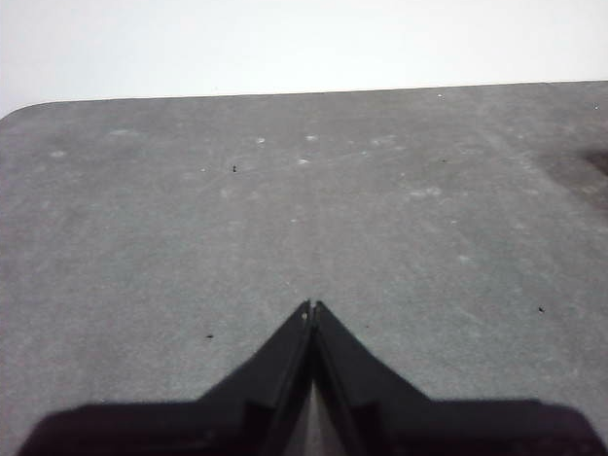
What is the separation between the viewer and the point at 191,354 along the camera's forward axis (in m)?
0.27

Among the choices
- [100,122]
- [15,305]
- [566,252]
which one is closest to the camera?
[15,305]

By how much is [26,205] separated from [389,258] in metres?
0.34

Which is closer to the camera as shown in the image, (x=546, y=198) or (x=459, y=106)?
(x=546, y=198)

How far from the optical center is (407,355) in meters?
0.26

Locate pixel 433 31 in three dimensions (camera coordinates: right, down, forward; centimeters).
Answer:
(19.6, -29.9, 67.0)

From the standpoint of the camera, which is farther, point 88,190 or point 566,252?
point 88,190

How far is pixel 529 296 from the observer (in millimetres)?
301

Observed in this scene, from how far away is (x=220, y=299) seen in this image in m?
0.30

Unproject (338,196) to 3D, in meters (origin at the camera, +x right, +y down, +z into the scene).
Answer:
(0.033, -0.030, 0.422)

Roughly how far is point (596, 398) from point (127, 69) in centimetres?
68.4

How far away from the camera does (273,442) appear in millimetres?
76

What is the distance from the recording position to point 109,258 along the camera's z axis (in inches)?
13.63

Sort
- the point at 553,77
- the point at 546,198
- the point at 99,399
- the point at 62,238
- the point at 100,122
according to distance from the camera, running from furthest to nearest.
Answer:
1. the point at 553,77
2. the point at 100,122
3. the point at 546,198
4. the point at 62,238
5. the point at 99,399

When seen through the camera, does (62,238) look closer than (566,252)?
No

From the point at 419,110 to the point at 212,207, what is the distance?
0.36 m

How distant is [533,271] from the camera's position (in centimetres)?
32.2

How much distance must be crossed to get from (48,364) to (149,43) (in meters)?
0.53

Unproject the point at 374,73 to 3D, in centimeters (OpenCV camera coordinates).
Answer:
(11.1, -24.5, 69.7)

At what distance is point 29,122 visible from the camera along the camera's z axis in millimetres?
602

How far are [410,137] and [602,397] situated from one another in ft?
1.22

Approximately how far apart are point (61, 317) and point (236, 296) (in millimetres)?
113

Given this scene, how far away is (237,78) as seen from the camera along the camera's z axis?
2.244 ft
